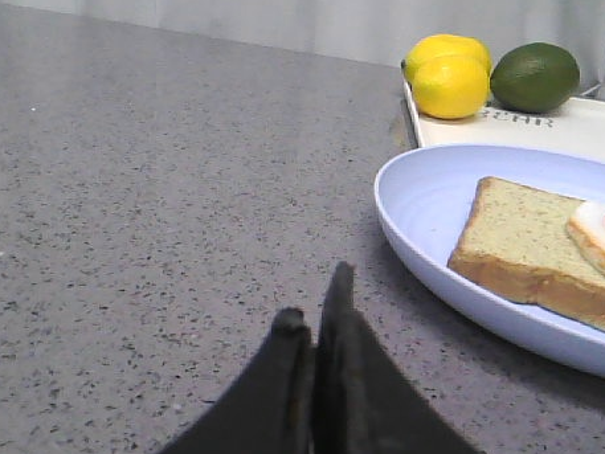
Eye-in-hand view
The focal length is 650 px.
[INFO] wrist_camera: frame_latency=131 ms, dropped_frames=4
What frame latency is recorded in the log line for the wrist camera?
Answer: The recorded frame latency is 131 ms.
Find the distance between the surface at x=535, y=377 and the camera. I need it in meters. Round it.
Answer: 0.25 m
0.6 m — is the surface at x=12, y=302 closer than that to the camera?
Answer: yep
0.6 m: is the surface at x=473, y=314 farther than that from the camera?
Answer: nope
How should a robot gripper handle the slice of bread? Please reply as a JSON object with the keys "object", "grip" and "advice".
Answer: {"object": "slice of bread", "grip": "gentle", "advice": "Grasp it lightly by the crust and keep it level so that it is not crushed and nothing slides off."}
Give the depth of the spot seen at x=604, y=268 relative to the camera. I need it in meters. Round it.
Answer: 0.29 m
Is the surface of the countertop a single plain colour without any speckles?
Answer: No, it is speckled.
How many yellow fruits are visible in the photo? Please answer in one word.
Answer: Two
